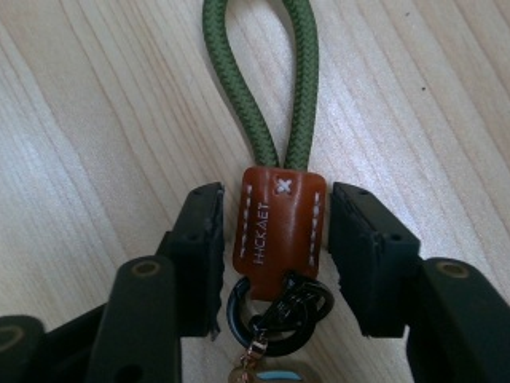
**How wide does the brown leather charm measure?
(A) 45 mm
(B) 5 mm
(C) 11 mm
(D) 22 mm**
(D) 22 mm

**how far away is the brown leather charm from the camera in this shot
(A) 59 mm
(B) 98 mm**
(B) 98 mm

